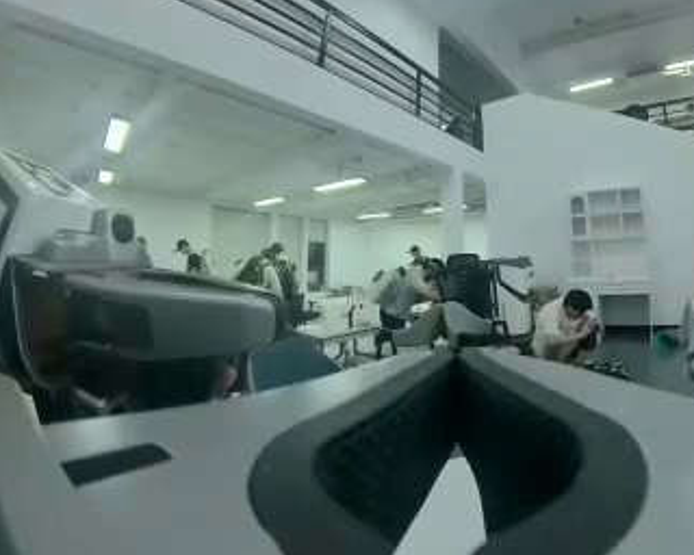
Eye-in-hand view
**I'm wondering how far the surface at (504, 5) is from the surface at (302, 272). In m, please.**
8.256 m.

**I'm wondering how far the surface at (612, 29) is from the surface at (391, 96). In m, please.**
5.956 m.

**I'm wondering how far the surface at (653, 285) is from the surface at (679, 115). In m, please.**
4.391 m.

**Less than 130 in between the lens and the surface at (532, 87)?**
No.

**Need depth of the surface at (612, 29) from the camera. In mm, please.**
4320 mm.

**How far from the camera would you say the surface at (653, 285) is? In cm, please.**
339.9 cm.

